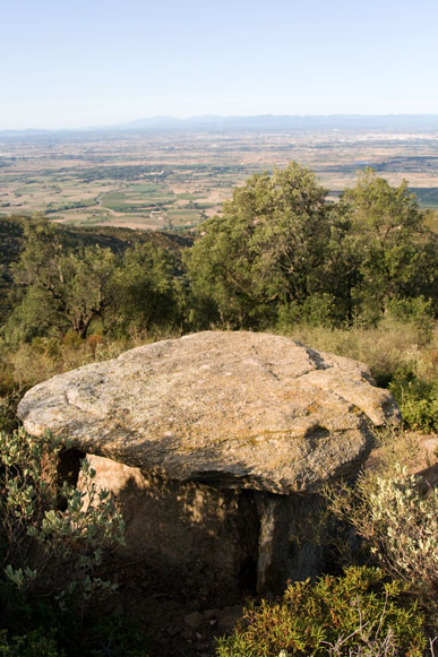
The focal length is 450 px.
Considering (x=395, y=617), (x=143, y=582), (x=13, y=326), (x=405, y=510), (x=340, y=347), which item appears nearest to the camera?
(x=395, y=617)

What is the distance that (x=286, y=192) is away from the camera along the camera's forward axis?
17.6 meters

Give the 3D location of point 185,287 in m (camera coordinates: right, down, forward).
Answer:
(-1.61, -1.95, 21.28)

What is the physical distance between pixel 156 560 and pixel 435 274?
752 inches

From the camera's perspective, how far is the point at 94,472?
17.0 ft

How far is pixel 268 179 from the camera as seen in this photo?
1874 cm

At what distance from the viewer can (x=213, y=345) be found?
29.9 ft

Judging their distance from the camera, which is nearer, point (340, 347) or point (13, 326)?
point (340, 347)

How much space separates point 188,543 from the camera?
6.01 m

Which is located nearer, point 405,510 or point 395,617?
point 395,617

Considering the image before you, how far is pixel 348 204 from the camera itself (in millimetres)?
19259

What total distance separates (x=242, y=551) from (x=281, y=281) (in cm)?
1338

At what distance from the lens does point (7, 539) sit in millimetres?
4734

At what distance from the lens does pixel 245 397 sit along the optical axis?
685 centimetres

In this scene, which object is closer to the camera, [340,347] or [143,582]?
[143,582]

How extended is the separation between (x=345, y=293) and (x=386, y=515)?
14538mm

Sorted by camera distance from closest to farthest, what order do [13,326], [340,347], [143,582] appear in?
[143,582] → [340,347] → [13,326]

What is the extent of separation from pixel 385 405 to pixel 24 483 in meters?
5.04

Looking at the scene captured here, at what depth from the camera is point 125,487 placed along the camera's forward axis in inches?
250

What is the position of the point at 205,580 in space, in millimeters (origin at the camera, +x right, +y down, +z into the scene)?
(-176, 3276, 5945)

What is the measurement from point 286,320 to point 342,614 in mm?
13241

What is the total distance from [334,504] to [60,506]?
3.69 metres

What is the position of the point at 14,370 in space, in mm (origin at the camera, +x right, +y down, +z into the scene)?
(-4728, 959, 10420)
